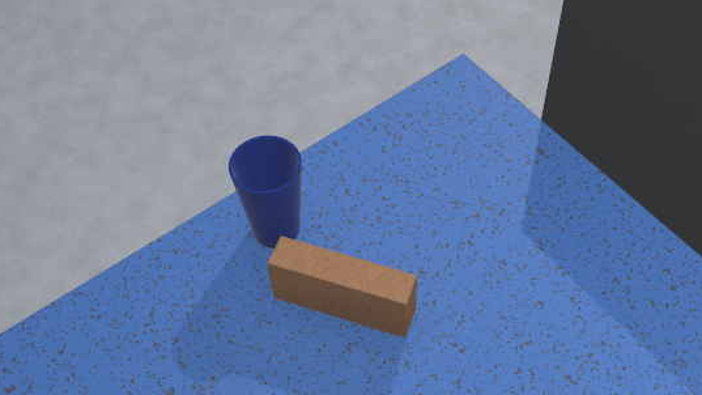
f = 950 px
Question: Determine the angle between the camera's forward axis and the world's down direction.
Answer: 35 degrees

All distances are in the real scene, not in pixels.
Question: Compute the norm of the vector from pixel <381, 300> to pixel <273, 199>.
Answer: 140 millimetres

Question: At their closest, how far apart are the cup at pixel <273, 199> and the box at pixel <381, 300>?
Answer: 23 millimetres

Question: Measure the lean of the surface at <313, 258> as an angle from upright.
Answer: 90 degrees

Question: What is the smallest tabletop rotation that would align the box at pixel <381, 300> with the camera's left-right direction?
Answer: 20 degrees

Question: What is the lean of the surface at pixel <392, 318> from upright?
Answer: 0 degrees

